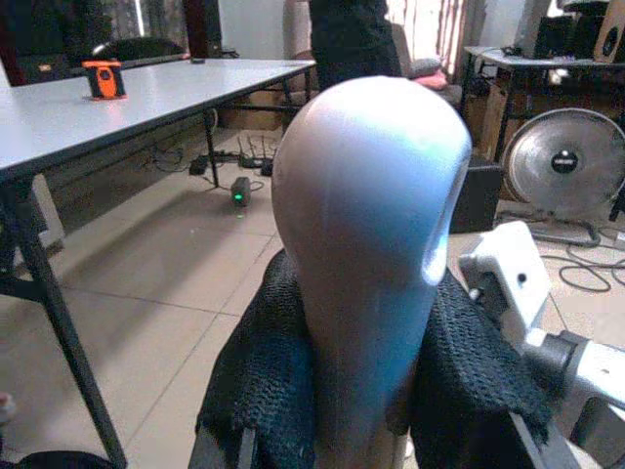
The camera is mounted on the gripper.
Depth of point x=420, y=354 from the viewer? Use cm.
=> About 6.8 centimetres.
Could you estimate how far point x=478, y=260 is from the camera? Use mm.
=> 207 millimetres from the camera.
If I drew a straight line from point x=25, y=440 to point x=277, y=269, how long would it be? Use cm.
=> My estimate is 110.1 centimetres.
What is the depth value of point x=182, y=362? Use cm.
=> Depth: 104.5 centimetres.
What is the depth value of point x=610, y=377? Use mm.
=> Maybe 225 millimetres.
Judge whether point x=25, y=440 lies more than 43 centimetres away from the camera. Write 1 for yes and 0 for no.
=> 1
